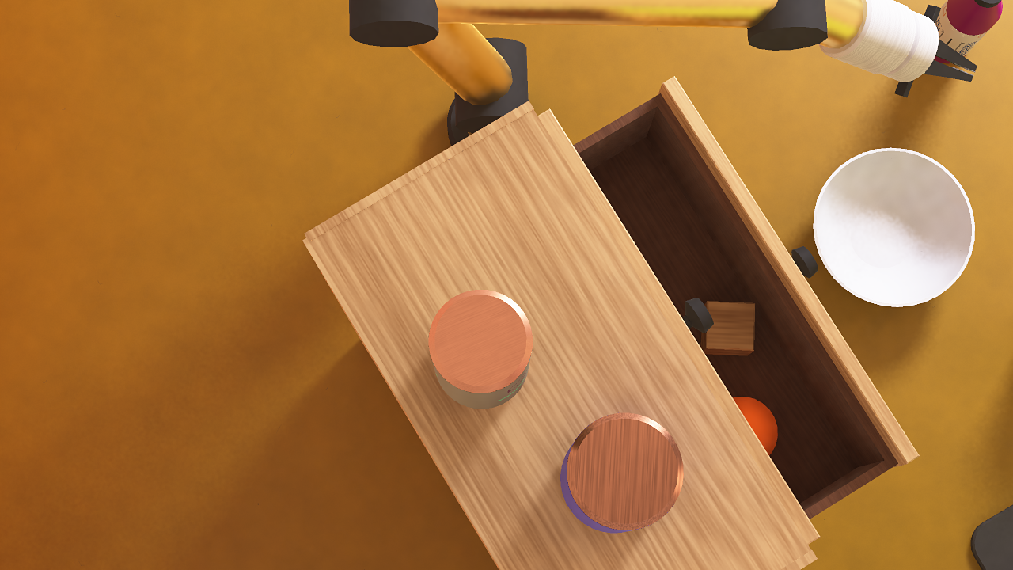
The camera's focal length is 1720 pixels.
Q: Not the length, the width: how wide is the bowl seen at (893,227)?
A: Roughly 0.16m
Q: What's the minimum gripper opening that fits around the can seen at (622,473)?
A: Roughly 0.08m
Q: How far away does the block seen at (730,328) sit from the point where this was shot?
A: Roughly 1.45m
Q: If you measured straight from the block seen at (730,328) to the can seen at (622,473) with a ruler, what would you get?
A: Roughly 0.39m
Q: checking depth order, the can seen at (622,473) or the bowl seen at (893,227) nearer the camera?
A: The can
